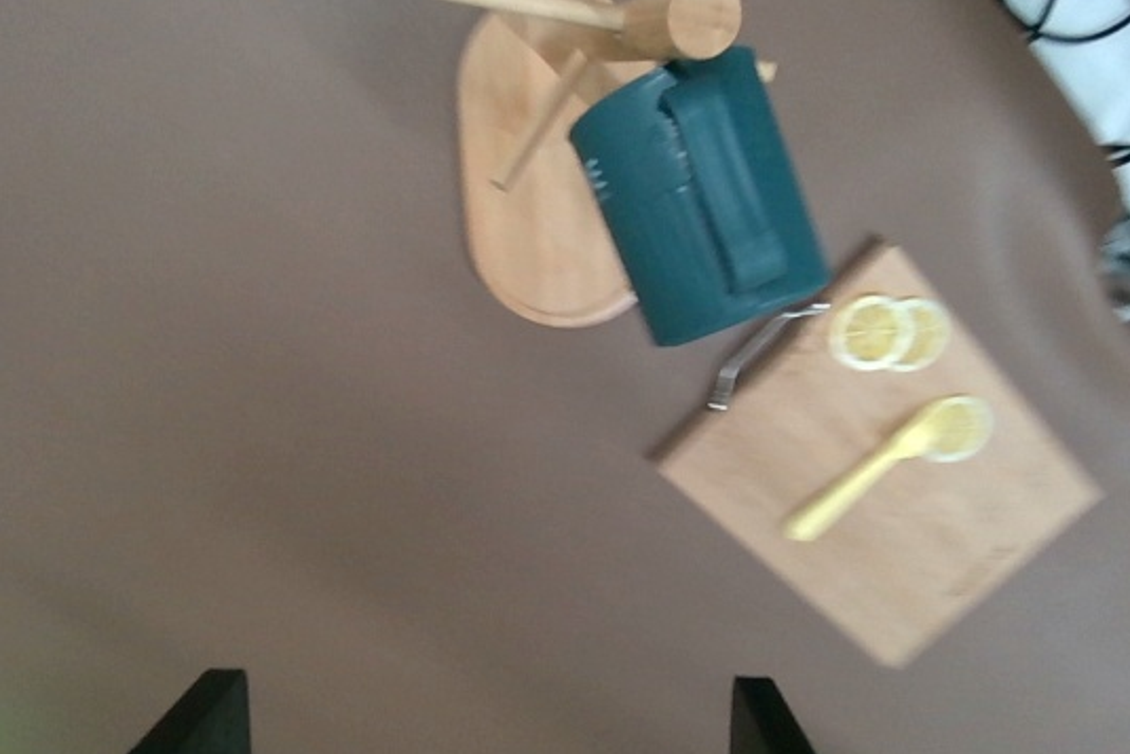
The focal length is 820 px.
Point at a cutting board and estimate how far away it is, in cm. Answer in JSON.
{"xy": [943, 531], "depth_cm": 70.0}
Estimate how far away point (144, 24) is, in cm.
48.1
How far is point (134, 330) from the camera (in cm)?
54.8
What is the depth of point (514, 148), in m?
0.528
